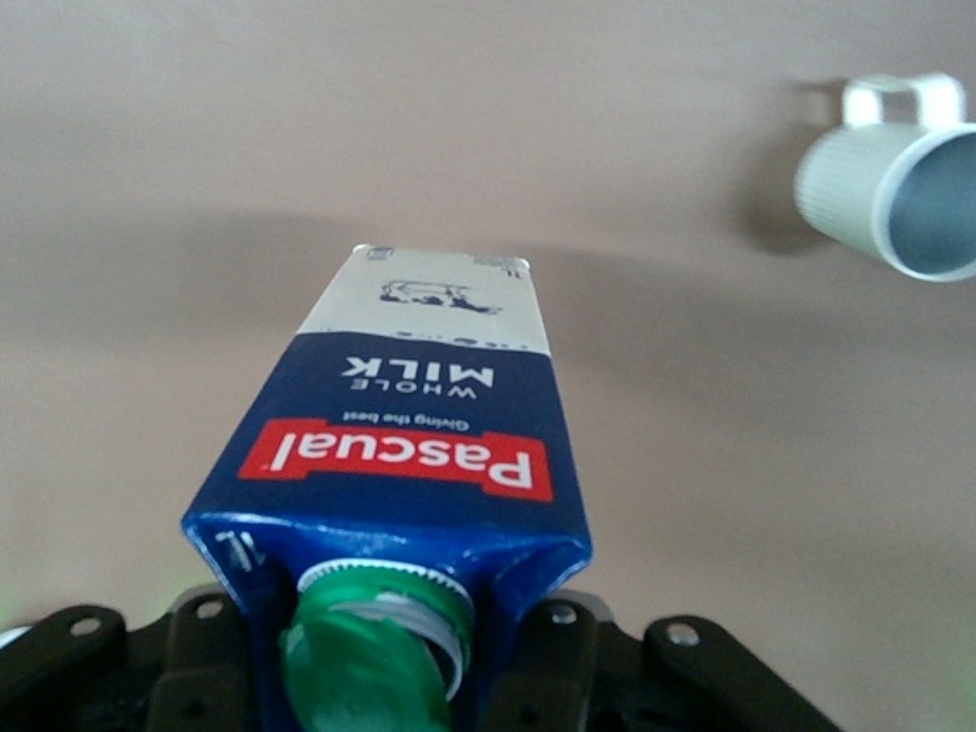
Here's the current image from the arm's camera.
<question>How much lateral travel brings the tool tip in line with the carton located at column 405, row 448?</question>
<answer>right by 0.3 centimetres</answer>
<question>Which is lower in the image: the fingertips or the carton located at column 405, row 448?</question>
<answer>the fingertips</answer>
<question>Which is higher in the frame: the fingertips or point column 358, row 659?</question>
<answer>the fingertips</answer>
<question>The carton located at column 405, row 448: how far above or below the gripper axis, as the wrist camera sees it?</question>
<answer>up by 4.2 centimetres</answer>
